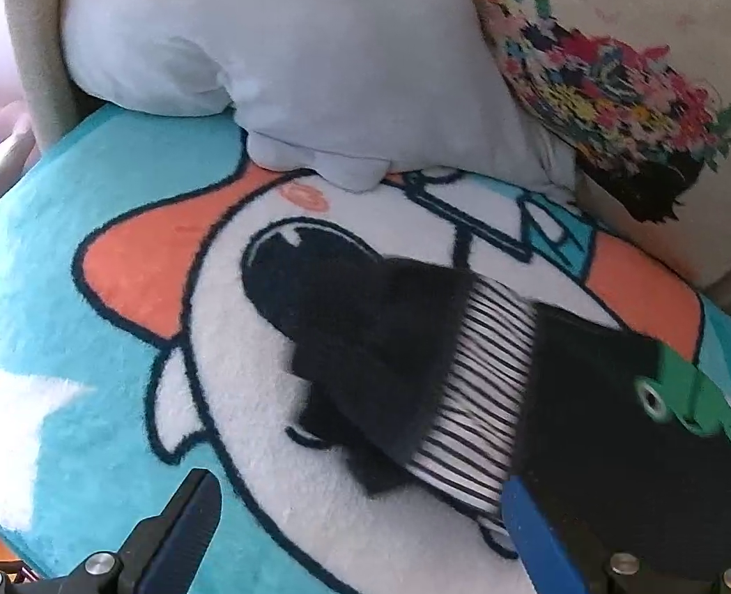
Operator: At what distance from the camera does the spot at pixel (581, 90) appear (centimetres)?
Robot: 22.3
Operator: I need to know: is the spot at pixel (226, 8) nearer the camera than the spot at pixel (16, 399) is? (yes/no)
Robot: no
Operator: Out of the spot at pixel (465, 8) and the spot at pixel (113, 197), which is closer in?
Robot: spot at pixel (465, 8)
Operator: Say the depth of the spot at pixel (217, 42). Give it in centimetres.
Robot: 23.3
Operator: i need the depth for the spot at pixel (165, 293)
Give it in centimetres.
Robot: 23.3
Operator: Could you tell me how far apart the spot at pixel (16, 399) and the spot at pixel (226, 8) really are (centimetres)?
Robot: 26.7
